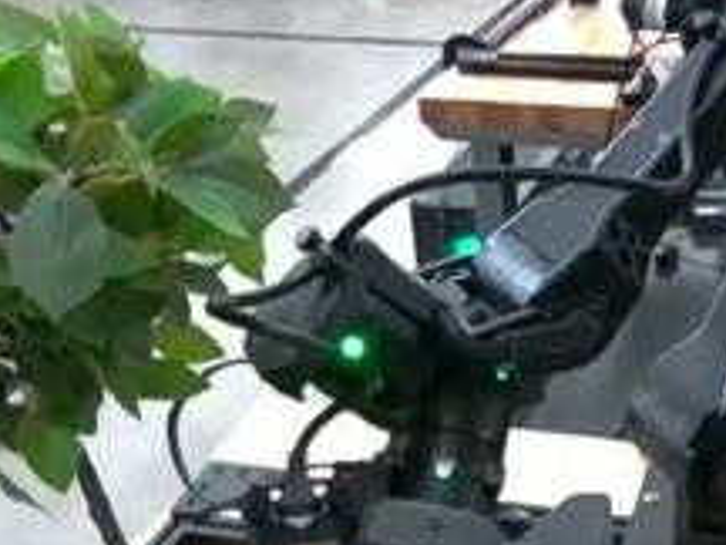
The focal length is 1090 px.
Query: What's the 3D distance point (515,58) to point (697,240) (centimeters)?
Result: ~96.1 centimeters
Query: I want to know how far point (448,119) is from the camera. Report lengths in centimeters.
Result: ~178.7 centimeters
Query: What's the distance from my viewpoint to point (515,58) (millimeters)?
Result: ~1876 millimeters
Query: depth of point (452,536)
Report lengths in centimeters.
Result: ~42.3 centimeters
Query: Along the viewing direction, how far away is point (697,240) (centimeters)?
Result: ~260.9 centimeters
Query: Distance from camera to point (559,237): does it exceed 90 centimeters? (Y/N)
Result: N
